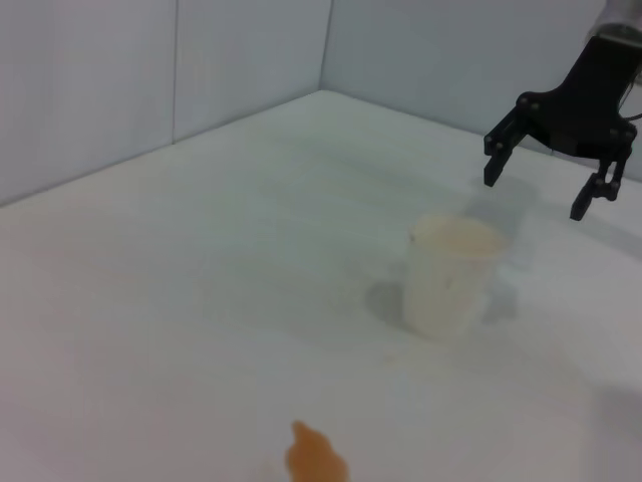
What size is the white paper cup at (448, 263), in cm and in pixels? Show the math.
True span: about 9.8 cm
Edges: (417, 333), (468, 219)
Apparent span = sqrt((468 - 417)^2 + (333 - 219)^2) = 125 px
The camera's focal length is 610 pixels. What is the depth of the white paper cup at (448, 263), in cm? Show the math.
Distance from the camera = focal length * true span / apparent span = 610 * 9.8 / 125 = 47.8 cm
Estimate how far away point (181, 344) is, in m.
0.423
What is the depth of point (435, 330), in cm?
47.2
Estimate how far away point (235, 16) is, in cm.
74.8
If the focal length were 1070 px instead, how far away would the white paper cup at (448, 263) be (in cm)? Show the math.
Distance from the camera = focal length * true span / apparent span = 1070 * 9.8 / 125 = 83.9 cm
